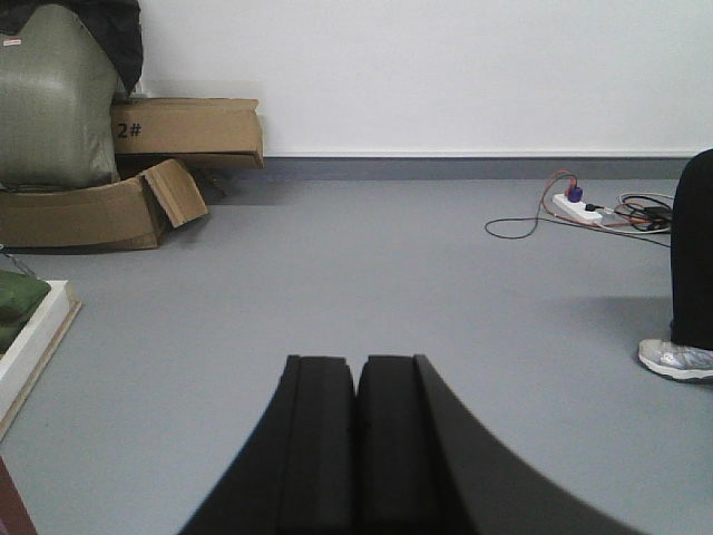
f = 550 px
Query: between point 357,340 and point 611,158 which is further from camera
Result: point 611,158
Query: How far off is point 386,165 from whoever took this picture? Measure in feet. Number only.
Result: 7.9
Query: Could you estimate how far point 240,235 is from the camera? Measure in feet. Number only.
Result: 6.6
